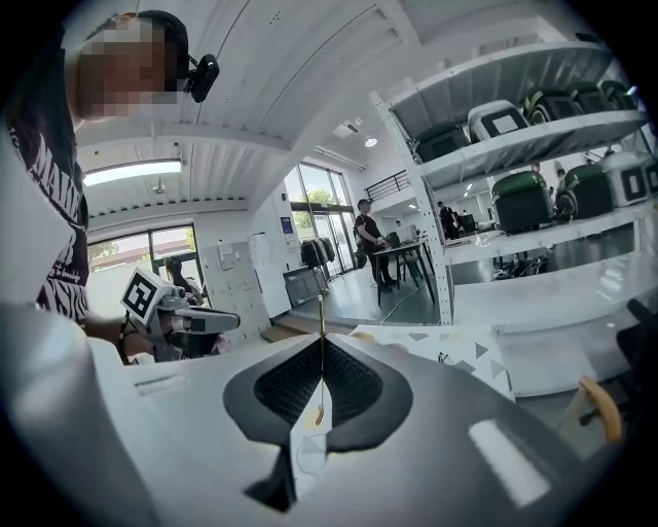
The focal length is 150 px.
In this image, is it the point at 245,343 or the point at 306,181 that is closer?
the point at 245,343

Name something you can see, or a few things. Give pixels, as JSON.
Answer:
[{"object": "cup", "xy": [308, 458]}, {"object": "spoon", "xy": [321, 319]}]

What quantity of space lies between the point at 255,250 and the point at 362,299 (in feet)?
7.157

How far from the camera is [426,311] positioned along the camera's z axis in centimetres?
149.0

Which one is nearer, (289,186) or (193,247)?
(193,247)

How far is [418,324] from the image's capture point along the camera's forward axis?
4.307ft

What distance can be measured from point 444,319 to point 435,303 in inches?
46.49

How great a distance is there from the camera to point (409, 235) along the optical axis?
2154 mm

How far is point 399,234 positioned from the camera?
6.875ft

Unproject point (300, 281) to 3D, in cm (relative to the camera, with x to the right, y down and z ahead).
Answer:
(-58.5, 47.5, 340.4)

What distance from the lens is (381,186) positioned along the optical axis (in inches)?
251.68

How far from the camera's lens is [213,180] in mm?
2120

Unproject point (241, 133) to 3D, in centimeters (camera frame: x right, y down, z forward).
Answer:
(-100.8, -148.9, 138.6)

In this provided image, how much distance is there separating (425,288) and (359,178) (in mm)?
6418

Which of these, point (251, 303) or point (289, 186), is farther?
point (289, 186)

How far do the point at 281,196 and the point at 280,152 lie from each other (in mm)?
2217

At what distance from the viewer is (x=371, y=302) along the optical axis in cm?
228.8

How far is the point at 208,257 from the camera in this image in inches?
89.45
